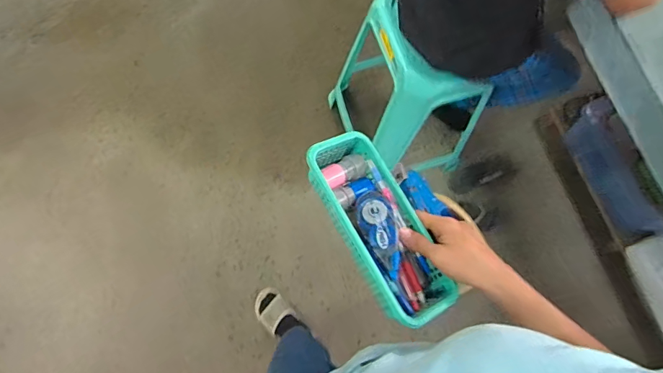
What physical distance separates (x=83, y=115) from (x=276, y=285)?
105.5 cm

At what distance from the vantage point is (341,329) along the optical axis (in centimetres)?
154.8

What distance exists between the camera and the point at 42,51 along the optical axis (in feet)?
6.183

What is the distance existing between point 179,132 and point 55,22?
0.835m

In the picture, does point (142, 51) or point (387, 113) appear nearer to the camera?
point (387, 113)

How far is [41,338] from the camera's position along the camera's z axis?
1.488m

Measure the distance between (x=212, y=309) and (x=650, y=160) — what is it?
1329 mm

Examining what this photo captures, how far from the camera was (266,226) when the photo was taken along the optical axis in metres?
1.601

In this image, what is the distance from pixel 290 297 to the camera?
5.047 feet

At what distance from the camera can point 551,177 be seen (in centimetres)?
179.6

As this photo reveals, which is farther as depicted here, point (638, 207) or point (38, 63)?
point (38, 63)

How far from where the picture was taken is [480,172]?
1.799 m

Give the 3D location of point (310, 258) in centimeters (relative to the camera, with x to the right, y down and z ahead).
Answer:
(-7.9, 26.9, 163.0)

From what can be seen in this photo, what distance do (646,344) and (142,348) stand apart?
181.7 cm

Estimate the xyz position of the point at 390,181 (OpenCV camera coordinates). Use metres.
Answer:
(0.071, -0.006, 0.522)

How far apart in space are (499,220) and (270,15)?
1300 mm

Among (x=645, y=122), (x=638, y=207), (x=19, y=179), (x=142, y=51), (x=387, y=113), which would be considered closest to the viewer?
(x=645, y=122)

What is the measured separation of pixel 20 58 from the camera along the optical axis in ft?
6.139

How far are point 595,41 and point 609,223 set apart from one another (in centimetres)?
100.3

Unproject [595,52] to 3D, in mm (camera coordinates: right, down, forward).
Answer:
(533, -270, 886)

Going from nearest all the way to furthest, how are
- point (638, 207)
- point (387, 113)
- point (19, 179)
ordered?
point (387, 113) → point (638, 207) → point (19, 179)

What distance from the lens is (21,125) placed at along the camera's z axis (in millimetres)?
1776

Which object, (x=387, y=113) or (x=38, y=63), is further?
(x=38, y=63)
